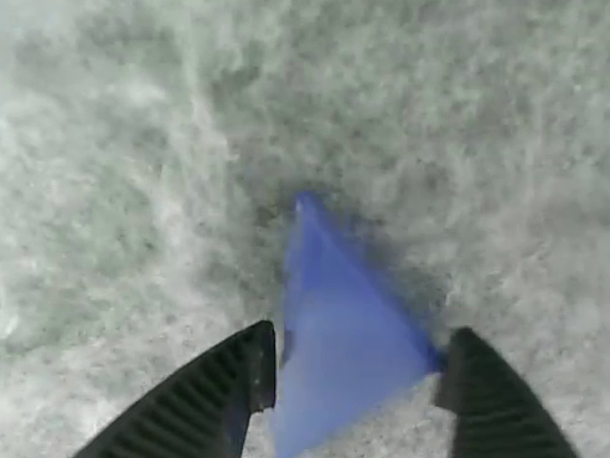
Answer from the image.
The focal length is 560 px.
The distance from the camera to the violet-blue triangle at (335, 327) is 0.12m.
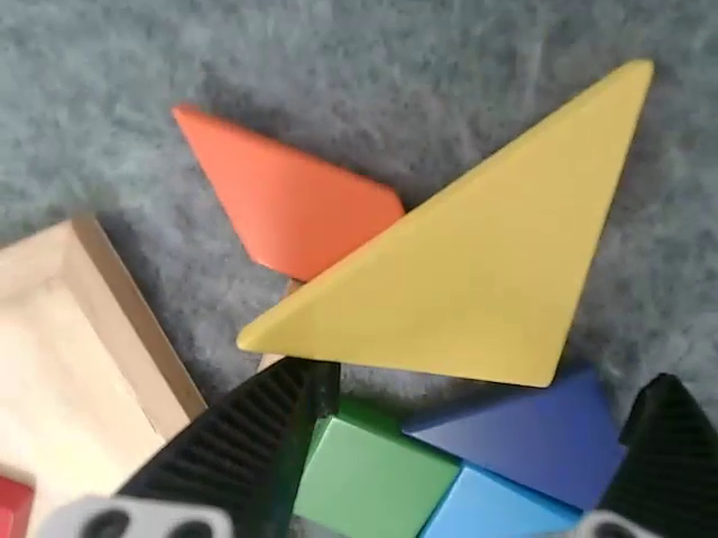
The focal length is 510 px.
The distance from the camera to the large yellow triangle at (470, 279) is 0.11m.
